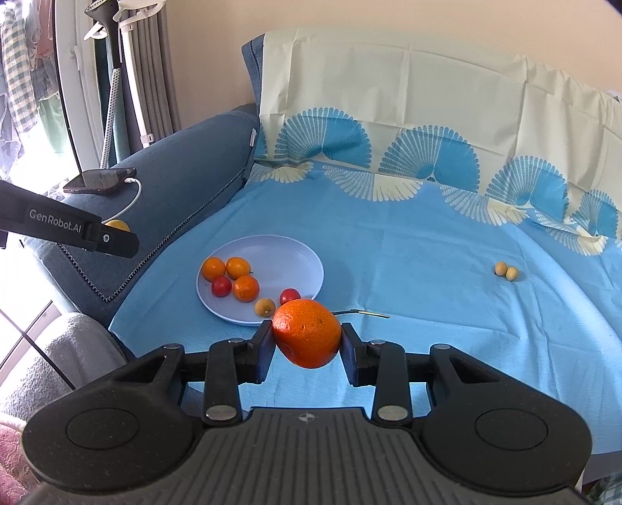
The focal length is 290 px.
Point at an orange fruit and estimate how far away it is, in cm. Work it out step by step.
Position in the image: (307, 332)
Opposite edges: (282, 305), (331, 360)
Size in pixels = √((331 − 282)² + (360 − 305)²) = 74 px
Actual size ≈ 3.4 cm
Depth = focal length × actual size ÷ size in pixels = 290 × 3.4 ÷ 74 = 13.3 cm
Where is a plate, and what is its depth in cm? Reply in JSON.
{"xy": [282, 262], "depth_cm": 48.7}
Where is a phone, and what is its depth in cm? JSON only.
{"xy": [104, 181], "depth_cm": 39.2}
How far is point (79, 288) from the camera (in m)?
0.32
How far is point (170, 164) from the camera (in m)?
0.51
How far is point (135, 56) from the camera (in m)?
0.65
